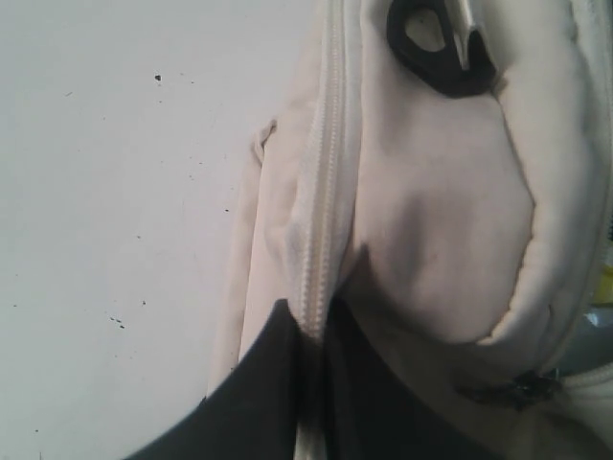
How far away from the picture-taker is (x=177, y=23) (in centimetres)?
34.8

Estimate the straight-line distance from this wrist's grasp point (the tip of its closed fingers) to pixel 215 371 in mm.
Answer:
155

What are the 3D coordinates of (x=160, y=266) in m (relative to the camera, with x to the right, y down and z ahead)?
(-0.083, 0.033, 0.272)

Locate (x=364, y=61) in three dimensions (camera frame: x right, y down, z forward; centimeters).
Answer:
(1.6, -3.9, 12.7)

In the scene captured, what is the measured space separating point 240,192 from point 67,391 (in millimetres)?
144

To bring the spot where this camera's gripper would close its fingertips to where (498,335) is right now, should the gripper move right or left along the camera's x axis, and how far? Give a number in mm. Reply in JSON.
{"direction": "right", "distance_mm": 48}

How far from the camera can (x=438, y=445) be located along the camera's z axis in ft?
0.203

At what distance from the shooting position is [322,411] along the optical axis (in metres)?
0.089

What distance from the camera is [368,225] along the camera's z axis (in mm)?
113

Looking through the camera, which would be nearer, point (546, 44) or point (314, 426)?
point (314, 426)

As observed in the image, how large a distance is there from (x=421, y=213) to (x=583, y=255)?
0.047m

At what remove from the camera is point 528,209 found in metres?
0.126

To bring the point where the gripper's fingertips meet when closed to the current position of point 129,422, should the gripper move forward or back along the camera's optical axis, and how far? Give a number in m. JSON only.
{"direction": "forward", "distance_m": 0.116}

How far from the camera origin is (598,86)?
5.33 inches

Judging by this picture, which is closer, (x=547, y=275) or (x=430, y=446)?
(x=430, y=446)

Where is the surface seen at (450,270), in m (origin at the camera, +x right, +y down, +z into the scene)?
(0.037, 0.016, 0.120)

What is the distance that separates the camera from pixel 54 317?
24.8 cm

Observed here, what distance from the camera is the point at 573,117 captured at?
0.427 feet

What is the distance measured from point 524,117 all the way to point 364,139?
50mm

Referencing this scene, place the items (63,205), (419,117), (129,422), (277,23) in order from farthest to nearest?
(277,23)
(63,205)
(129,422)
(419,117)

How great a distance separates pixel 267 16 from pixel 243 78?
0.212 ft

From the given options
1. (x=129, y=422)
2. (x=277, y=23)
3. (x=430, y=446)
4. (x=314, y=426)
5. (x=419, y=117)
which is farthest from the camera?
(x=277, y=23)

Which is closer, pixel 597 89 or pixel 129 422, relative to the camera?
pixel 597 89

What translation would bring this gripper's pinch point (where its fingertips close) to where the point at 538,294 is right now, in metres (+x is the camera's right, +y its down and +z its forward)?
(0.058, -0.010, 0.002)

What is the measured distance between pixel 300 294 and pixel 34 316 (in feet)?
0.659

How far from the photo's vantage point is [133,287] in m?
0.264

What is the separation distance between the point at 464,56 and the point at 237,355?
195 mm
